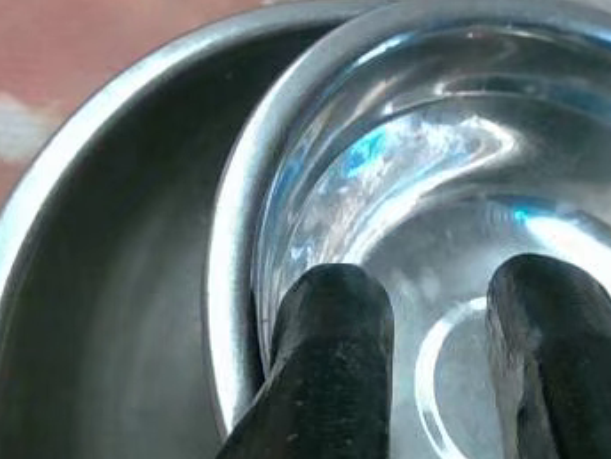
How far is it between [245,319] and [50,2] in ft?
0.377

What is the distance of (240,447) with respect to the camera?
0.066 metres

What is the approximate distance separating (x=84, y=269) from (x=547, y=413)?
0.091m

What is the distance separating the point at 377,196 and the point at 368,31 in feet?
0.124

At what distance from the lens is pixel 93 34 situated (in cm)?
17.8

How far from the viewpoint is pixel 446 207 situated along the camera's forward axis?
0.543ft

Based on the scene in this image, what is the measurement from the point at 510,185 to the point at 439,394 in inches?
2.11

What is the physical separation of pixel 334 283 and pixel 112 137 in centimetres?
5.9

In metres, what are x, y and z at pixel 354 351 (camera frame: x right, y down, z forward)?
(0.005, 0.013, 0.078)

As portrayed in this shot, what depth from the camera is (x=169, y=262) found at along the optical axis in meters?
0.147

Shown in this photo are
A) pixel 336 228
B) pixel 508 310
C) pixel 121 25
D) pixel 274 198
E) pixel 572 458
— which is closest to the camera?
pixel 572 458

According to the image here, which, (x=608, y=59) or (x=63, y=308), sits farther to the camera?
(x=608, y=59)

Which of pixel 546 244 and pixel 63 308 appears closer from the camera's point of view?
pixel 63 308

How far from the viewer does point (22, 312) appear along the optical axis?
0.382 ft

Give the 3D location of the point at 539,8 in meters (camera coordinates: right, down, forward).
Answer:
(0.050, -0.047, 0.152)

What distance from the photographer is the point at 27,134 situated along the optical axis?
15.8 cm

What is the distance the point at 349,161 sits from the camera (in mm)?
149

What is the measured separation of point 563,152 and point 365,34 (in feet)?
0.213

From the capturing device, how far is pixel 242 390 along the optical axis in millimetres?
93

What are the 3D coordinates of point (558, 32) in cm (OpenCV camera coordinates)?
(5.4, -4.2, 15.2)

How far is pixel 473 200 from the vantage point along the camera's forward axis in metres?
0.168

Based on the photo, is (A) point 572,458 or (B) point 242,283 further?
(B) point 242,283

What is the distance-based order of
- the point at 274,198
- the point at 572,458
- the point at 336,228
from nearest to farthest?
the point at 572,458
the point at 274,198
the point at 336,228
